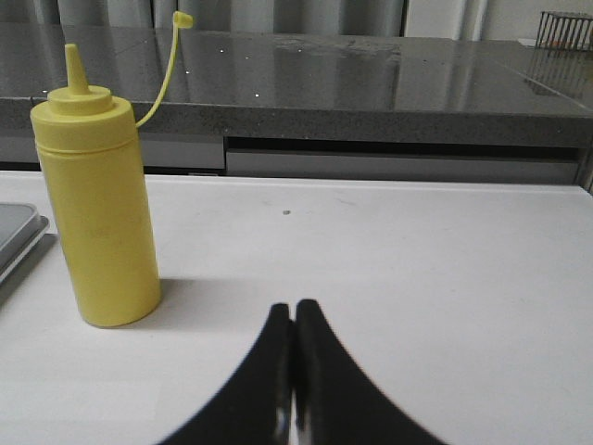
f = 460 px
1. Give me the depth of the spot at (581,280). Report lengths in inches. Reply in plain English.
The distance from the camera to the spot at (581,280) is 16.7 in.
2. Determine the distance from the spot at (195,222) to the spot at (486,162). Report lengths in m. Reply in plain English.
Straight-line distance, the spot at (195,222) to the spot at (486,162): 0.381 m.
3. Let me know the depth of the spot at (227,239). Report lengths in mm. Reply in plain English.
The camera sees the spot at (227,239) at a depth of 470 mm.
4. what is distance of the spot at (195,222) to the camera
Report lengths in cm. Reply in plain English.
Looking through the camera, the spot at (195,222) is about 49.7 cm away.
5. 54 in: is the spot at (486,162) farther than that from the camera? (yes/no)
no
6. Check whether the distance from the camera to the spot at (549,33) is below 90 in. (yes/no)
yes
